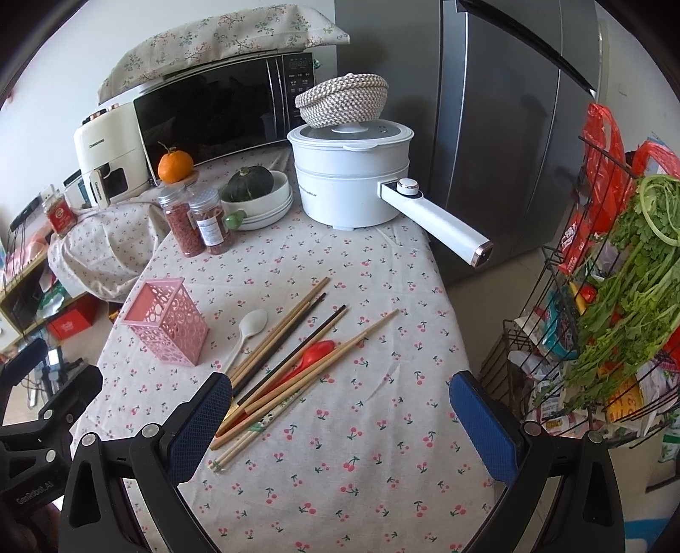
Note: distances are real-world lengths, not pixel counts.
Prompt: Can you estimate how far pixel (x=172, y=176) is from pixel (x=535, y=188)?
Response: 986 mm.

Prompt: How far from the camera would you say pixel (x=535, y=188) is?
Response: 603 mm.

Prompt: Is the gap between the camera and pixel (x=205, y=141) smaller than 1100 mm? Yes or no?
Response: Yes.

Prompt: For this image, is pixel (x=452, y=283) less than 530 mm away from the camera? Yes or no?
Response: No.

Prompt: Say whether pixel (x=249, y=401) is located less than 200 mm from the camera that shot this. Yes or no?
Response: No.

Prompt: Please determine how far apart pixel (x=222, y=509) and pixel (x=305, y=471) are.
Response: 108 mm.

